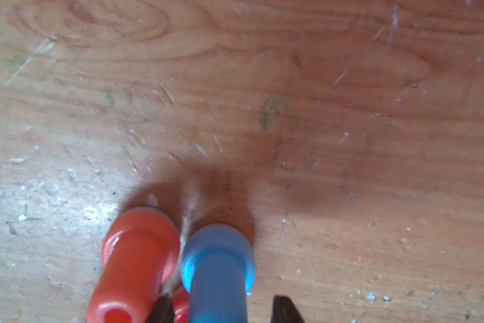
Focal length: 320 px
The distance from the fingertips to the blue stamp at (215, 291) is 0.009 metres.
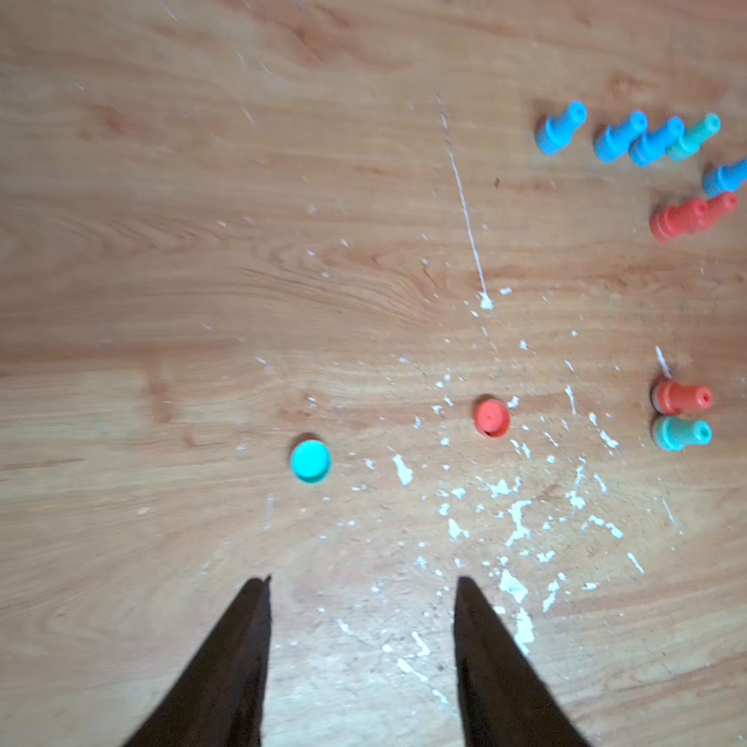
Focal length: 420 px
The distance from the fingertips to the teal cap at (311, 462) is 0.182 metres.
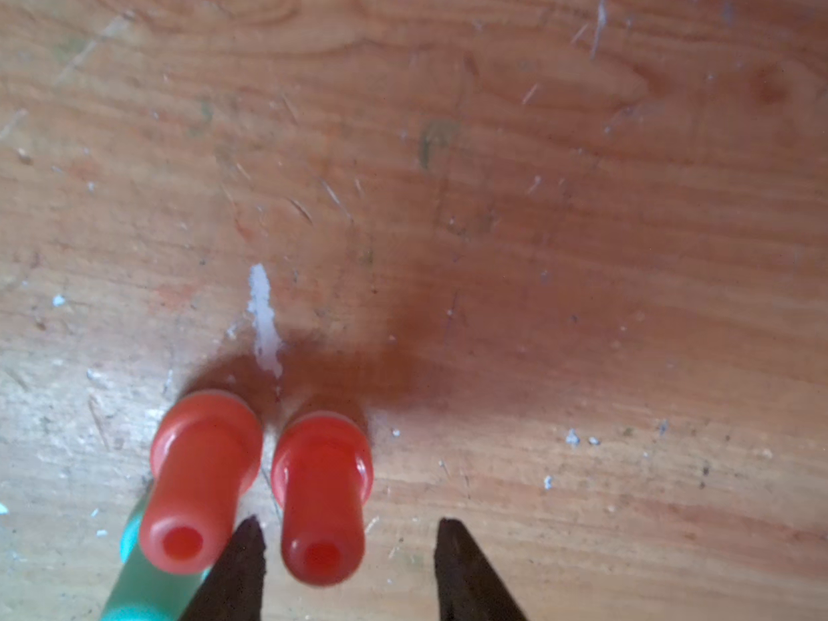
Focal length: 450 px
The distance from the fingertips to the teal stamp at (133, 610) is 0.047 metres.
